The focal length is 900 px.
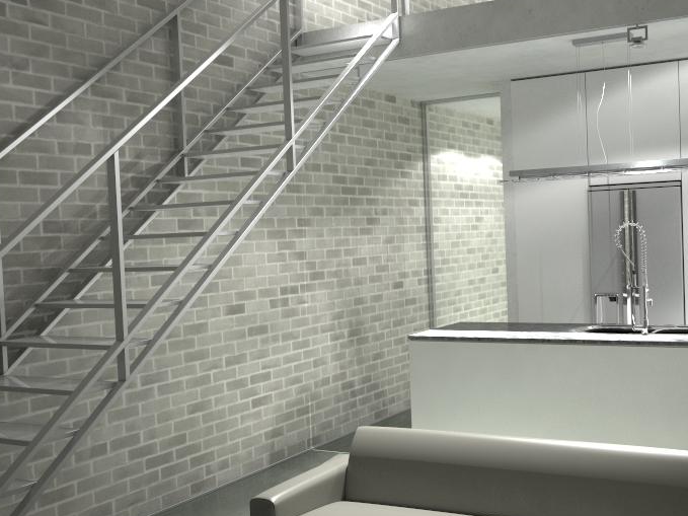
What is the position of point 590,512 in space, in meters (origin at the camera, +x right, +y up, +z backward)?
(1.08, -1.11, -3.87)

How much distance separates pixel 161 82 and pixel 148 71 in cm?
13

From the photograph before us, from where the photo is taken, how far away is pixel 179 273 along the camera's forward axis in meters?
4.59

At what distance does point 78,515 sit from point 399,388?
3.87 metres

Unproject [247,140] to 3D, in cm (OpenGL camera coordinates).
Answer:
(-70, 85, -658)

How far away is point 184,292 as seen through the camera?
19.6ft

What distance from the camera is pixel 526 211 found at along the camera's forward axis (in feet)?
25.5

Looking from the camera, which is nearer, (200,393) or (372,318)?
(200,393)

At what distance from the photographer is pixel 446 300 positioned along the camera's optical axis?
8924 mm

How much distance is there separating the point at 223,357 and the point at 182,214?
41.3 inches

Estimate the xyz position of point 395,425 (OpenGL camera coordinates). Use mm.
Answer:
(458, -1481, -7928)

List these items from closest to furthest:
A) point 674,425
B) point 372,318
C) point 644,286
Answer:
1. point 674,425
2. point 644,286
3. point 372,318

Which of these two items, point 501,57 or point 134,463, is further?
point 501,57

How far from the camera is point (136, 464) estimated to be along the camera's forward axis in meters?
5.57

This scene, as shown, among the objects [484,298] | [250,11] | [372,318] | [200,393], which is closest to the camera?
[200,393]

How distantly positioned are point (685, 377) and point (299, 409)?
9.89ft

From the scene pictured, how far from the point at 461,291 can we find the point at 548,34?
11.0 feet

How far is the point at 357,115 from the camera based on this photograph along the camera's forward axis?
7908 mm

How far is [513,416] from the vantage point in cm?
589

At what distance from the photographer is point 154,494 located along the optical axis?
18.7 feet

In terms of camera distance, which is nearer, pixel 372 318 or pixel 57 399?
pixel 57 399

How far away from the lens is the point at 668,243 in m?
7.10

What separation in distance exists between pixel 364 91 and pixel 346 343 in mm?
2239
